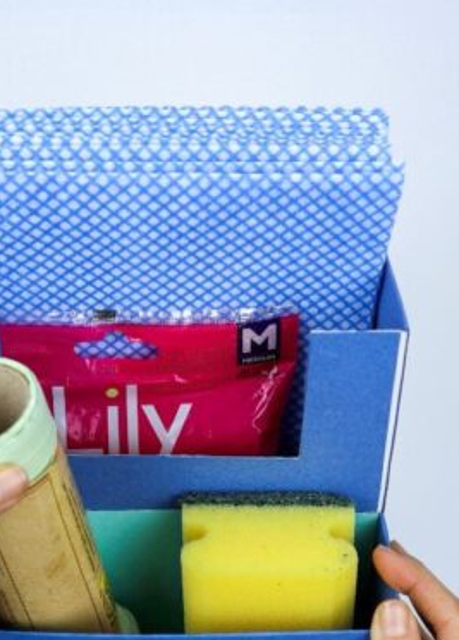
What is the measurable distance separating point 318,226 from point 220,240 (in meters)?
0.05

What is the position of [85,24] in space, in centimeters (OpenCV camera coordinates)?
(-15, -31, 101)

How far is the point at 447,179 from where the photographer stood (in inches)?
35.3

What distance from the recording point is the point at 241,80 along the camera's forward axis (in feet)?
3.14

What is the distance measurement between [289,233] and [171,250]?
0.20ft

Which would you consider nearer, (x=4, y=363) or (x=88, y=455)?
(x=4, y=363)

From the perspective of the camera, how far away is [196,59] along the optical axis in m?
0.98

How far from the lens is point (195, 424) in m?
0.55

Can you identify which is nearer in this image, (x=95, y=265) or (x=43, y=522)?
(x=43, y=522)

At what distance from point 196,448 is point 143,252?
13cm

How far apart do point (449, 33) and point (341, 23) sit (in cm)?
11

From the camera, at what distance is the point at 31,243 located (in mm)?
496

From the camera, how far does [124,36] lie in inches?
39.4

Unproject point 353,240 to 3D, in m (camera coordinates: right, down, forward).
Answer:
(0.06, -0.04, 0.51)

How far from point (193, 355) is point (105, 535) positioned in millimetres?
120

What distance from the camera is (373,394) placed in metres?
0.49

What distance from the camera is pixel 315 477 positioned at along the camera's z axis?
0.53 meters

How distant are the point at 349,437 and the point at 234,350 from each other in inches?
3.2

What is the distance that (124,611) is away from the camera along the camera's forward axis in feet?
1.87

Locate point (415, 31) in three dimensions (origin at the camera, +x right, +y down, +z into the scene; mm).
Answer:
(189, -295, 1023)
